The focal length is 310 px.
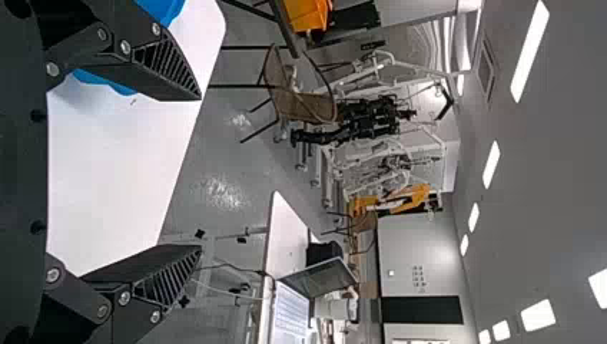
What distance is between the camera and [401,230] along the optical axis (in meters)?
7.72

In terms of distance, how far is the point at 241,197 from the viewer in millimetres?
2354

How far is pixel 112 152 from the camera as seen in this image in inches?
17.96

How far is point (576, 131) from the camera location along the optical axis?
296.0 centimetres

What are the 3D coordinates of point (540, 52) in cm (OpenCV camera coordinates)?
(255.3, -130.0, 337.7)

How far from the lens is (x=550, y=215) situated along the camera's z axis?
3.55 m

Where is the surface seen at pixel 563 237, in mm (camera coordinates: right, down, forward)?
(2770, 721, 3337)

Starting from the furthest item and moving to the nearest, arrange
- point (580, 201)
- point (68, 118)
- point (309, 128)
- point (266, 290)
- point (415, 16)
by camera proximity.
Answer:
1. point (415, 16)
2. point (309, 128)
3. point (580, 201)
4. point (266, 290)
5. point (68, 118)

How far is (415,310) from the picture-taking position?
7.10m

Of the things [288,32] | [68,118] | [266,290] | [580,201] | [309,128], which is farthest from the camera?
[309,128]

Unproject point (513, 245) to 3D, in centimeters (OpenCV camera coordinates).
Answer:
(310.8, 113.6, 466.0)

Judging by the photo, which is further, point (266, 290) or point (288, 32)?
point (288, 32)

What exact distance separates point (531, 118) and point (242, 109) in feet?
11.33

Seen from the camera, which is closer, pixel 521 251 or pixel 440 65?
pixel 521 251

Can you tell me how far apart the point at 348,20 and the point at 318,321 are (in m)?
4.89

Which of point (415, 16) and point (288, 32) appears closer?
point (288, 32)

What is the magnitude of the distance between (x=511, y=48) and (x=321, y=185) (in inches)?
122.20

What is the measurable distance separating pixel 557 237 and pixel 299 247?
11.665 ft

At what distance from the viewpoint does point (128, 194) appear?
476 mm

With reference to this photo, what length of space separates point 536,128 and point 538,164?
0.43 metres

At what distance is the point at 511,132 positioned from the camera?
14.140 feet

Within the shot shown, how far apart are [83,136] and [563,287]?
458.6 centimetres

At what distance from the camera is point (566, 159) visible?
3.16m
